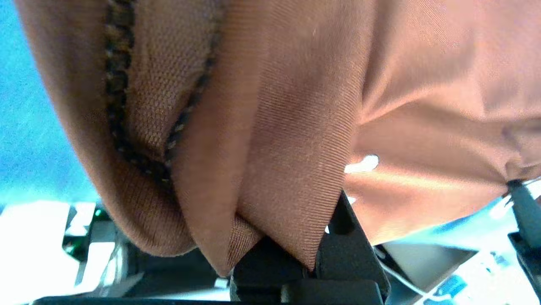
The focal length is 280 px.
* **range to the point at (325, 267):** 7.4 cm.
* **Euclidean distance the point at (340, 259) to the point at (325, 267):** 0.5 cm.
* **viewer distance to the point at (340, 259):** 7.5 cm.
